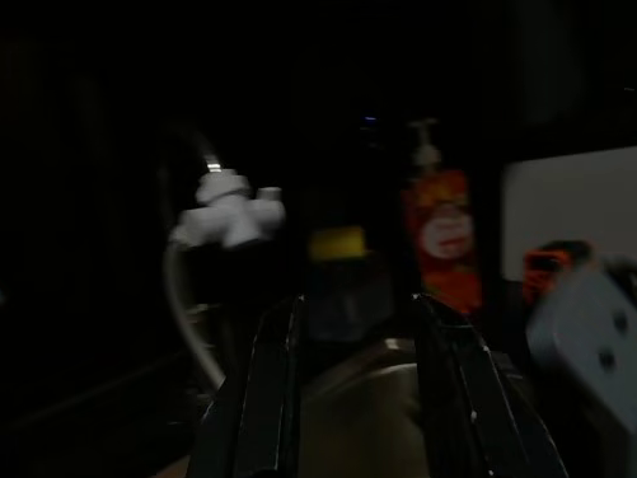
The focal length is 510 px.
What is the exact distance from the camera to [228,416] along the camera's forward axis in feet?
0.237

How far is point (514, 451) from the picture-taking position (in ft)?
0.219

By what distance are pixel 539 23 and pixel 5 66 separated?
74.3 cm

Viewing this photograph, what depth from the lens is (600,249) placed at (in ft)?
2.445

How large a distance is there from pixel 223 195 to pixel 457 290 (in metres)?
0.424

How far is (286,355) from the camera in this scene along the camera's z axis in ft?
0.278

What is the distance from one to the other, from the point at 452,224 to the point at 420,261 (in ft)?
0.223

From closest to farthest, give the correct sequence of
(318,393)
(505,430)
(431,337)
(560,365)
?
1. (505,430)
2. (431,337)
3. (560,365)
4. (318,393)

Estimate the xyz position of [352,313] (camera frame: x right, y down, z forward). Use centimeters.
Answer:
(4.8, 10.5, 71.0)

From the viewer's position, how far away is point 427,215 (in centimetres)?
70.4

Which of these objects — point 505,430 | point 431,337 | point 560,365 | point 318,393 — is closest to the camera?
point 505,430

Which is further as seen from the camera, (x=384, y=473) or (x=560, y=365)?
(x=384, y=473)

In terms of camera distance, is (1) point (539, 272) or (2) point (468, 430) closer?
(2) point (468, 430)

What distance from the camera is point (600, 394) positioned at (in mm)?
169

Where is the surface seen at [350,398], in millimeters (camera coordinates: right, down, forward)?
(40, 203, 634)

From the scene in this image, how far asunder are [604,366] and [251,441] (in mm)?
156

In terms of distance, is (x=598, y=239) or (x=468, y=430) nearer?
(x=468, y=430)

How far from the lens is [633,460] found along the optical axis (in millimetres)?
175

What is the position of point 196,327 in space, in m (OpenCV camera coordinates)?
(-0.133, 0.097, 0.547)

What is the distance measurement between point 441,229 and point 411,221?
4.3 cm

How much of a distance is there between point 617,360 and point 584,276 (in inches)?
1.26

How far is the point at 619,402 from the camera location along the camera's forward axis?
171mm

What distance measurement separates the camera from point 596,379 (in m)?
0.171
